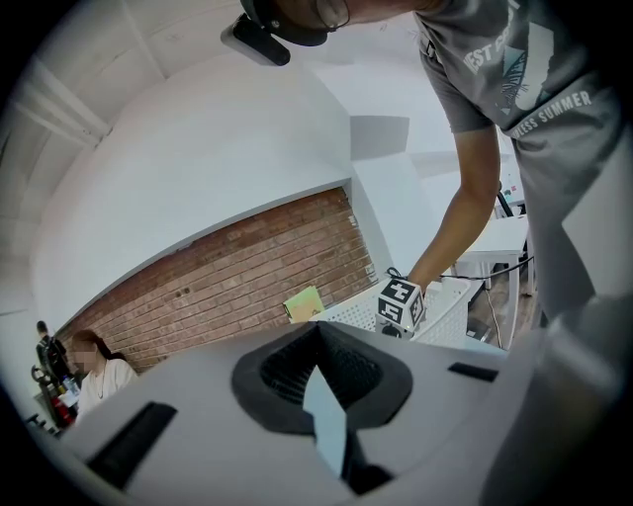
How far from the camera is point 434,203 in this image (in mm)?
905

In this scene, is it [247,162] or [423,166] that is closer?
[247,162]

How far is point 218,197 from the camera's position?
0.586 metres

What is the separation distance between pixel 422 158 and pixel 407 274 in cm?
87.7

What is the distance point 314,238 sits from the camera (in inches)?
30.91

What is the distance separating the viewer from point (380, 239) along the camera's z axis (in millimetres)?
693

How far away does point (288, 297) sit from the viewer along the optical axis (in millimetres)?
747

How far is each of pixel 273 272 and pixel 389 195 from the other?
2.286 feet

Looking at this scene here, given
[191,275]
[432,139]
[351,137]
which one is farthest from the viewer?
[432,139]

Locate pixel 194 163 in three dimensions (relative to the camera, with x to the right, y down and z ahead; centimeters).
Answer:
(-61.8, -44.7, 56.0)

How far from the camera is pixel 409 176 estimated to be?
27.38 inches

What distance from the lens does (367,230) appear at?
30.46 inches

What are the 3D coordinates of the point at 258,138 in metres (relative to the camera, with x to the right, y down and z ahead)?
(-0.295, -0.573, 0.620)

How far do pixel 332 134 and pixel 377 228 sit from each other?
1.713 ft

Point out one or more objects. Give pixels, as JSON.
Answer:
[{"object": "person", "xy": [94, 371]}, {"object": "basket", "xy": [451, 301]}]

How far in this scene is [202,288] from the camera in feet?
2.202

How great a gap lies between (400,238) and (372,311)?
417mm

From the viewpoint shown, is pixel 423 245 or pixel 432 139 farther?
pixel 432 139
